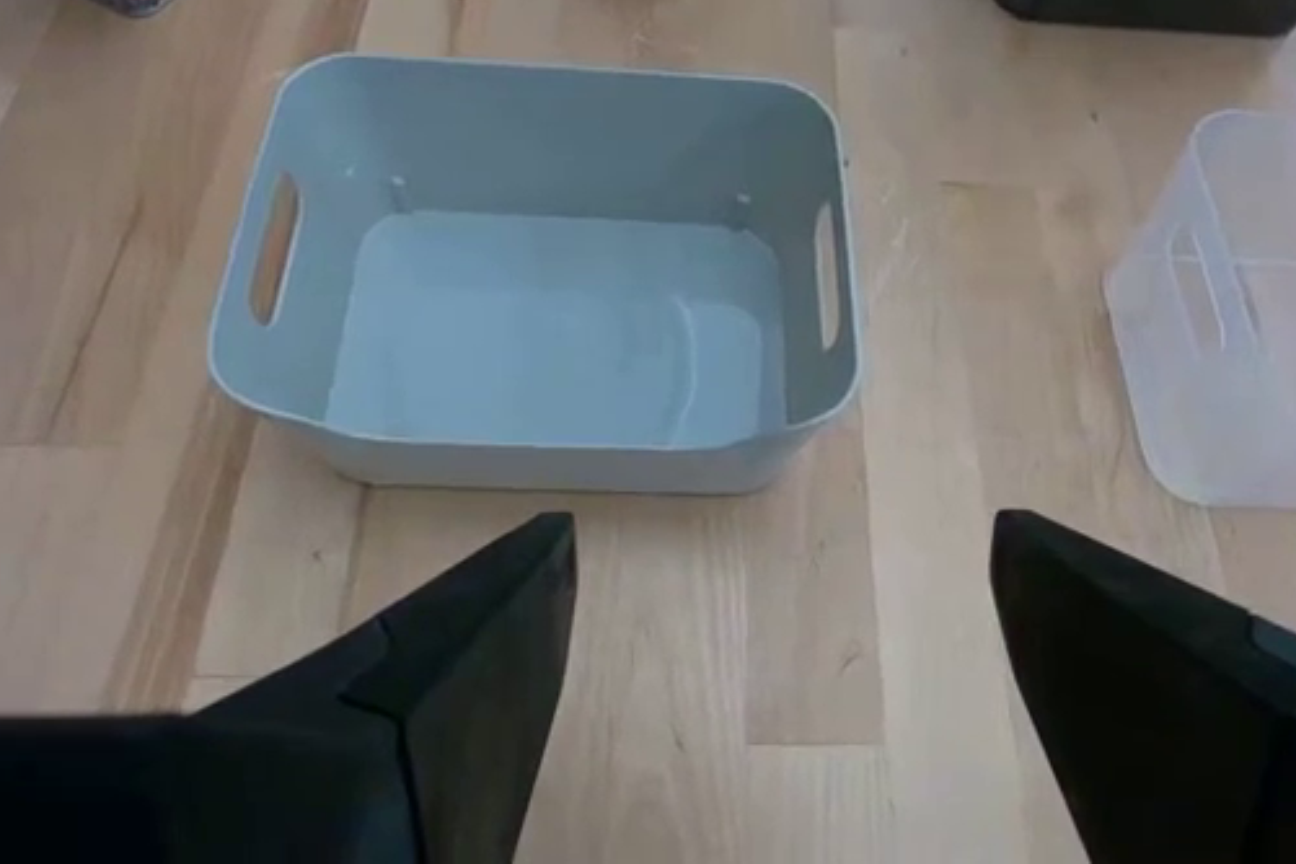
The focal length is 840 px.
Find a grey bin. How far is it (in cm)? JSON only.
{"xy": [562, 319], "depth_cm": 34.4}
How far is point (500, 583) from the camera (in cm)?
8.3
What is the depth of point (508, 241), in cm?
35.6
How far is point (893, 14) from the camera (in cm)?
44.0
